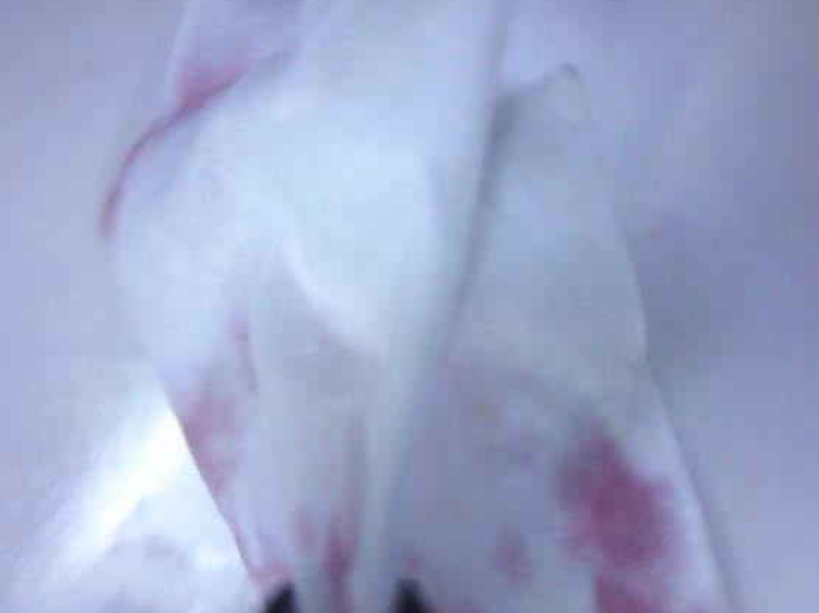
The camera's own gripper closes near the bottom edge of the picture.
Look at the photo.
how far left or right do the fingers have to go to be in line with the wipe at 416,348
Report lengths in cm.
It comes to 0.9 centimeters right.
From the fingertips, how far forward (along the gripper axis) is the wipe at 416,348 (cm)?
That'd be 6.0 centimeters.
